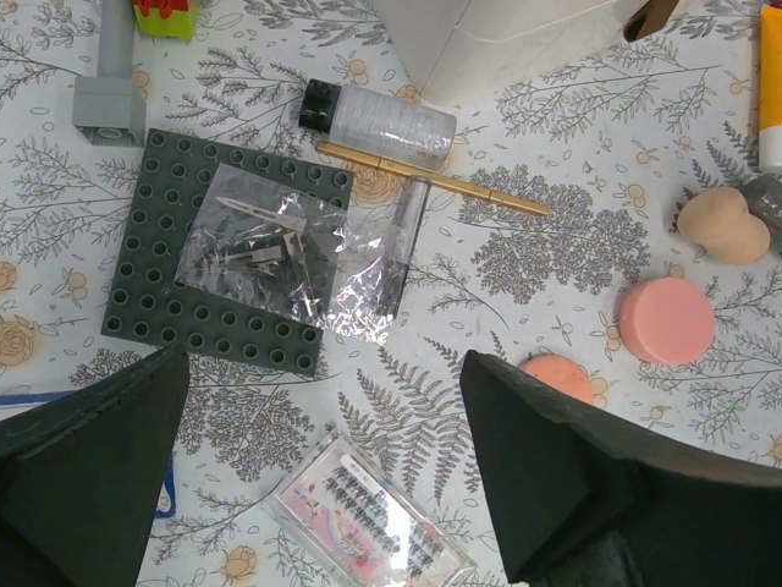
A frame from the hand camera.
Could the gripper sweep through the whole right half of the photo and hit the dark-grey baseplate? Answer in JSON. Answer: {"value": "no"}
Listing them right to left as the camera sees them, which should I name first, the pink disc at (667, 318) or the dark-grey baseplate? Answer in JSON. Answer: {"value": "the pink disc"}
Someone sees this photo reflected in a mirror. Which half, left or right, should they look at to find the pink disc? Answer in JSON. Answer: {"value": "left"}
